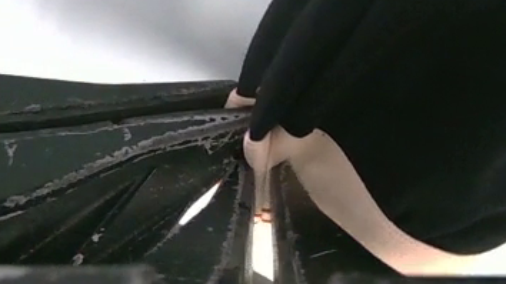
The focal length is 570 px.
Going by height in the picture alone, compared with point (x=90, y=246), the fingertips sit higher.
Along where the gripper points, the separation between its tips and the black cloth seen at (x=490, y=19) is 2 cm.
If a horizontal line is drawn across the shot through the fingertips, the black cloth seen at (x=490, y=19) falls above it.
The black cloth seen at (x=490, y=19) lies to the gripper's right.
